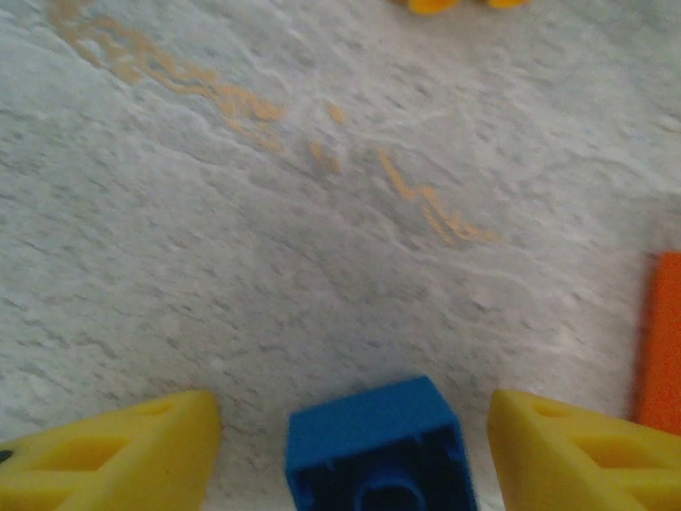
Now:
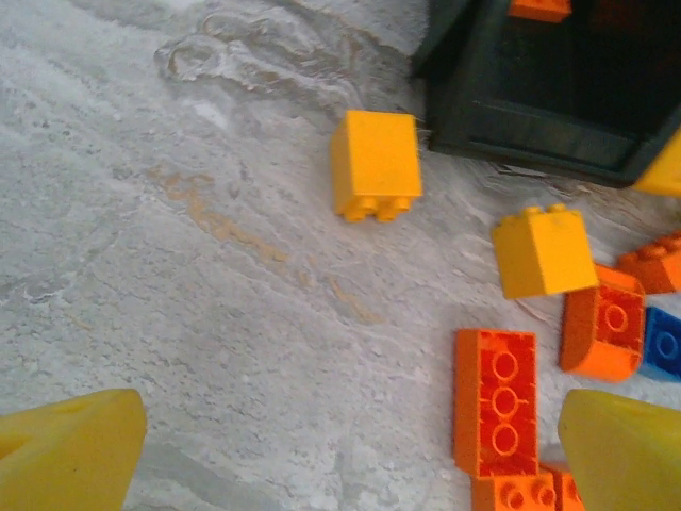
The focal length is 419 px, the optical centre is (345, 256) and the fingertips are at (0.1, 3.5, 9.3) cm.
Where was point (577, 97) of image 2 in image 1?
out of view
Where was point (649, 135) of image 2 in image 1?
out of view
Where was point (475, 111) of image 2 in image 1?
out of view
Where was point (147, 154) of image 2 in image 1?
out of view
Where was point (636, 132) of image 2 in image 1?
out of view
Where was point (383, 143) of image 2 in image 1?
out of view
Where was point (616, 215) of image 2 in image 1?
out of view
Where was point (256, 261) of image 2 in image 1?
[213, 124]
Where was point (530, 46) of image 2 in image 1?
out of view
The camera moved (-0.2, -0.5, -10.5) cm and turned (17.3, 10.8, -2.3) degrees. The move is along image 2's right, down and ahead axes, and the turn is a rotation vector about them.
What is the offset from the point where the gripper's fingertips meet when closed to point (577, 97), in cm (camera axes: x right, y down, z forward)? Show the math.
In image 1: out of view, so can't triangulate
Depth ≈ 24.4 cm
Right of the camera ≈ 13.7 cm
Down from the camera ≈ -9.4 cm
From the fingertips = (right, down, depth) − fingertips = (13.7, -9.4, 24.4) − (0.1, 3.5, 9.3) = (13.6, -12.9, 15.1) cm
Would closing now pinch that exact spot? no
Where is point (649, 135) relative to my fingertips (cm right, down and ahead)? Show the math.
In image 1: out of view, so can't triangulate
Depth ≈ 20.0 cm
Right of the camera ≈ 14.7 cm
Down from the camera ≈ -5.8 cm
From the fingertips = (right, down, depth) − fingertips = (14.7, -5.8, 20.0) − (0.1, 3.5, 9.3) = (14.6, -9.3, 10.7) cm
Would closing now pinch that exact spot? no
